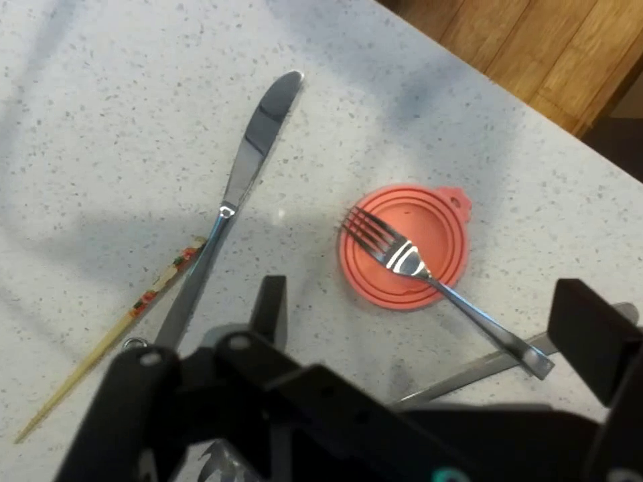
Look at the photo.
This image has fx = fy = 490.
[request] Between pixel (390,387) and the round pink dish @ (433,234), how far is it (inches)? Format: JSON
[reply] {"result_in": 5.1}
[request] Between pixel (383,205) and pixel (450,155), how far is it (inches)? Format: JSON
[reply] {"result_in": 2.3}
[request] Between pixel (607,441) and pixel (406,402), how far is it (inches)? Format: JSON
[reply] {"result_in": 12.9}
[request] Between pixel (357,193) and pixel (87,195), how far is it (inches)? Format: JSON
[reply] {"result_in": 7.4}
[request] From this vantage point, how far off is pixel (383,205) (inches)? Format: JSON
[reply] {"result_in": 13.4}
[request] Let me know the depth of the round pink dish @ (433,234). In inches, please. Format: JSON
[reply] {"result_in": 13.7}
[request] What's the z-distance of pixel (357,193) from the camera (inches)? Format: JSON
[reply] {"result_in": 13.7}
